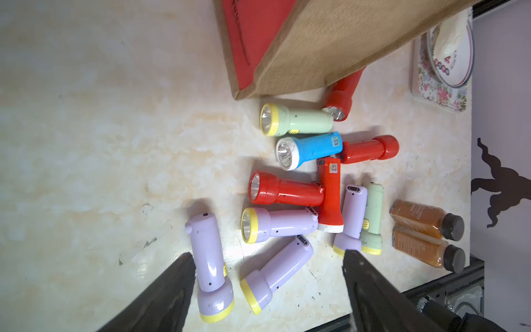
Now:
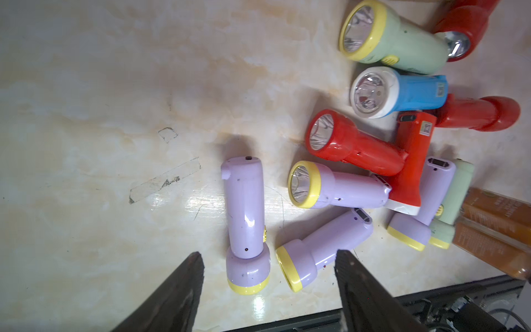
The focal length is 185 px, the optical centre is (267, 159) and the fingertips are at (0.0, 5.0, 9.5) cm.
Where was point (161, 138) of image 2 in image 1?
[142, 212]
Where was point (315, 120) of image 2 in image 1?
[252, 177]
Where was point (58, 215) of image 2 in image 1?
[65, 285]
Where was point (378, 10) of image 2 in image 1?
[272, 109]
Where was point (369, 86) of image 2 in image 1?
[283, 150]
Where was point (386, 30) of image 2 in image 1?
[280, 118]
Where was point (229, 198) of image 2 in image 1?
[193, 246]
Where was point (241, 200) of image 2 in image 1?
[202, 246]
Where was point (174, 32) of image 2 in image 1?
[147, 143]
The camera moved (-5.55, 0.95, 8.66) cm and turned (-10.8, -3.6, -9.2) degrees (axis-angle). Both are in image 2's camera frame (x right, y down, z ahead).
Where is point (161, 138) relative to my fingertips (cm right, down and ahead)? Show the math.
Match in image 1: (142, 212)
Lens distortion: small, but non-square pixels can throw off triangulation
Estimated depth ≈ 16.5 cm
Right of the camera ≈ -9.4 cm
Down from the camera ≈ -1.7 cm
Offset = (right, down, depth) − fingertips = (-9.4, -1.7, 16.5) − (0.0, 5.0, 9.5) = (-9.4, -6.7, 7.0) cm
Between the fingers? no
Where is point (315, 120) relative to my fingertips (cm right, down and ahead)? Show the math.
Match in image 1: (252, 177)
Lens distortion: small
Corrected for the turn = (252, 177) rotated by (10.8, 3.6, 9.2) degrees = (264, 140)
Parallax in x = 264 − 315 = -51 px
Pixels from centre = 264 − 267 = -3 px
Depth = (focal length × move right − pixels from centre × move ahead) / parallax = (185 × (-5.55) − (-3) × 8.66) / (-51) = (-1026.75 − (-25.98)) / (-51) = -1000.77 / (-51) = 19.6 cm
Right of the camera ≈ 5.0 cm
Down from the camera ≈ -3.9 cm
Offset = (right, down, depth) − fingertips = (5.0, -3.9, 19.6) − (0.0, 5.0, 9.5) = (5.0, -8.9, 10.1) cm
Between the fingers? no
